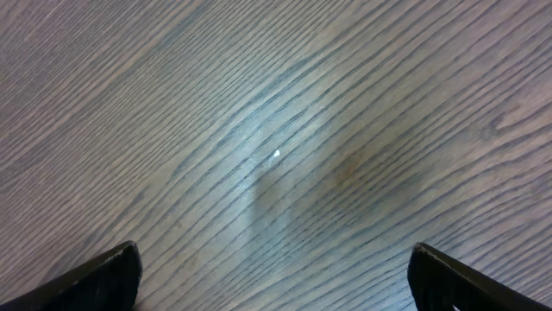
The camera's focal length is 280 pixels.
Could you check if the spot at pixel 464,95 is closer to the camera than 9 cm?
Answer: No
